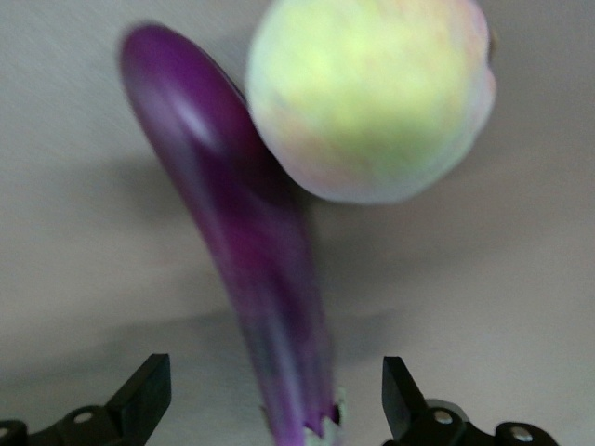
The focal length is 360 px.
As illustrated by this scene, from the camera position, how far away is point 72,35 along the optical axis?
0.430 ft

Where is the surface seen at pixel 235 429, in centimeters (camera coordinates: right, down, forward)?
(-3.7, 11.5, 20.3)

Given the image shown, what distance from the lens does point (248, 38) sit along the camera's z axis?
0.475 feet

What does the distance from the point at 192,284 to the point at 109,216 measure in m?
0.047

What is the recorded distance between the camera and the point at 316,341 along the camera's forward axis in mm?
167

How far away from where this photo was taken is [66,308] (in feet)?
0.524

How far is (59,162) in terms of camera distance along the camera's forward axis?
0.142 metres

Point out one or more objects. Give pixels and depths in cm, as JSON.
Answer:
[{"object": "eggplant", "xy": [242, 242], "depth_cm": 13.4}, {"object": "peach", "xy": [372, 93], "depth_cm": 9.0}]

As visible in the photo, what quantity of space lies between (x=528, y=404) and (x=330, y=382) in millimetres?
176

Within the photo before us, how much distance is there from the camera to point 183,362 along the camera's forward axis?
181 millimetres

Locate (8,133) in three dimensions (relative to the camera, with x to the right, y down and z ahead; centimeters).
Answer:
(-11.0, -3.5, 13.5)

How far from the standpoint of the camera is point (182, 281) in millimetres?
168

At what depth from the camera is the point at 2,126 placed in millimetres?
134

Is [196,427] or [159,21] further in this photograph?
[196,427]

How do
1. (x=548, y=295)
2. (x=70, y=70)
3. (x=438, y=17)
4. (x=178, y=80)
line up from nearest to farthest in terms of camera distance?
(x=438, y=17), (x=178, y=80), (x=70, y=70), (x=548, y=295)

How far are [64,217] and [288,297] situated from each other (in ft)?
0.324

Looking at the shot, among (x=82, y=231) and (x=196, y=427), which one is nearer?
(x=82, y=231)

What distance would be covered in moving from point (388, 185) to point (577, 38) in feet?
0.515
